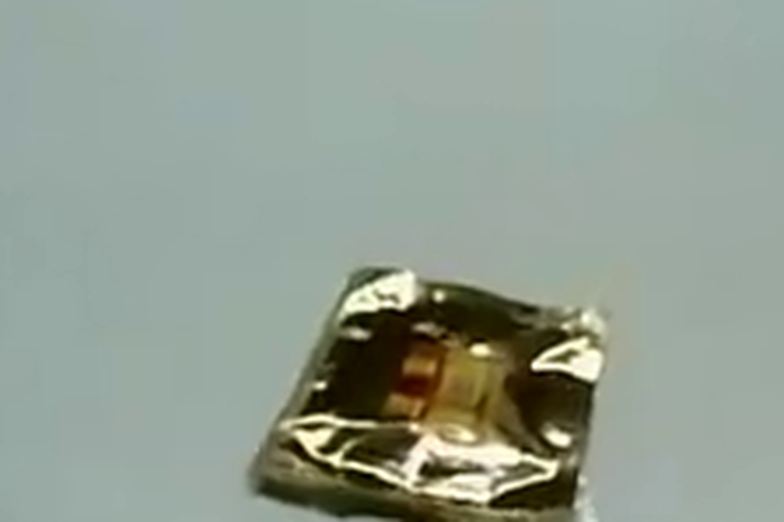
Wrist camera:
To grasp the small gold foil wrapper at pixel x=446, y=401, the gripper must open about 62 mm.
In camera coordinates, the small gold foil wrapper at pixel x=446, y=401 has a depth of 157 mm.
